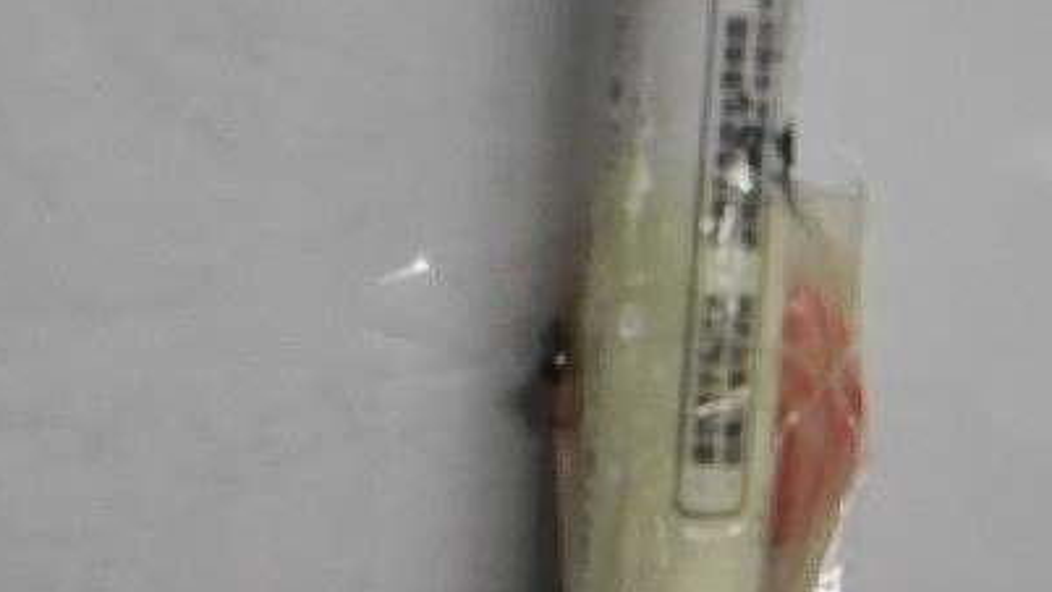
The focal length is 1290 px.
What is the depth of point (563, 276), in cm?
11.0
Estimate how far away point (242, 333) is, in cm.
10.3
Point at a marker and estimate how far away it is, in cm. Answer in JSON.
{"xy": [671, 407], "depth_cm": 8.8}
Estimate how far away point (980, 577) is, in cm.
12.6
